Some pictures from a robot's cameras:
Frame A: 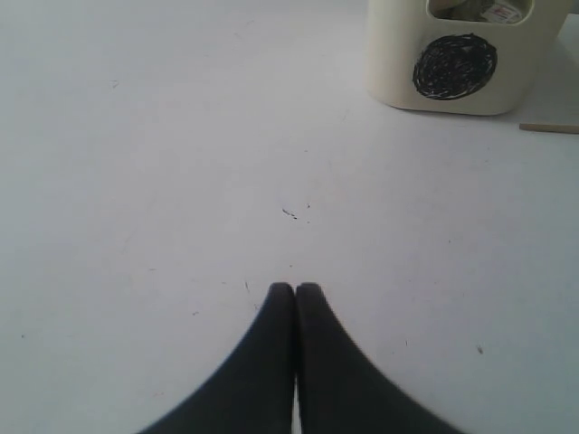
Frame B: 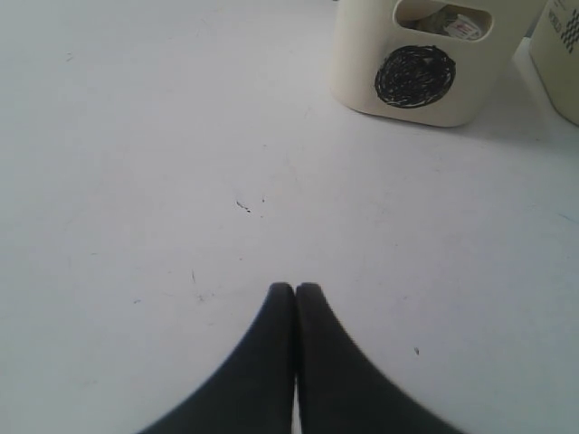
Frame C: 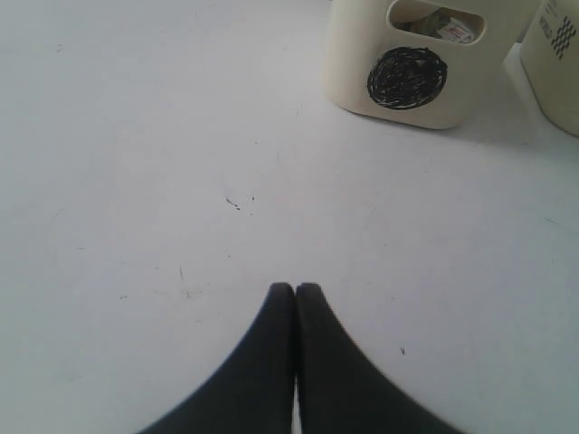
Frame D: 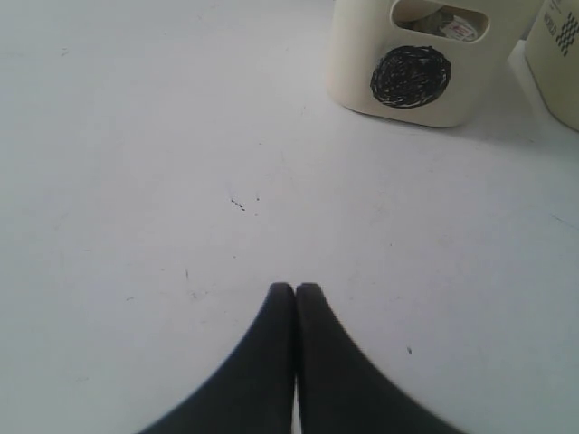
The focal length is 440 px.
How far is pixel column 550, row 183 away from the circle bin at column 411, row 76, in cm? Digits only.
15.5
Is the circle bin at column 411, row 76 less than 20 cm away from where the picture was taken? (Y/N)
N.
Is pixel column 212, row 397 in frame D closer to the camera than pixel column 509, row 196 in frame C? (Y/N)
Y.
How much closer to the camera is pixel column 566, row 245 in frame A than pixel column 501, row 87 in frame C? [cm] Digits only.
21.3
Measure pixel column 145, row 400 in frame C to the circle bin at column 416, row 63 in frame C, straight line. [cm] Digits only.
29.8
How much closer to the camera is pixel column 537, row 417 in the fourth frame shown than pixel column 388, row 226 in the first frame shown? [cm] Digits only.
9.5
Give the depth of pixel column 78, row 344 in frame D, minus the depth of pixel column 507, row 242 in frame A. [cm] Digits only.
-9.7
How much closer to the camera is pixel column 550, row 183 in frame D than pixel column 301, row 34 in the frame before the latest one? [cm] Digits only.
15.9
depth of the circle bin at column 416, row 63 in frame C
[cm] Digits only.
35.3
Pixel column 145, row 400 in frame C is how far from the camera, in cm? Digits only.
20.2
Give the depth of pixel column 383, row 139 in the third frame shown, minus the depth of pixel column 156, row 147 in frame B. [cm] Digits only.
6.2
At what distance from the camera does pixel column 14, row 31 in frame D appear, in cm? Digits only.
43.7
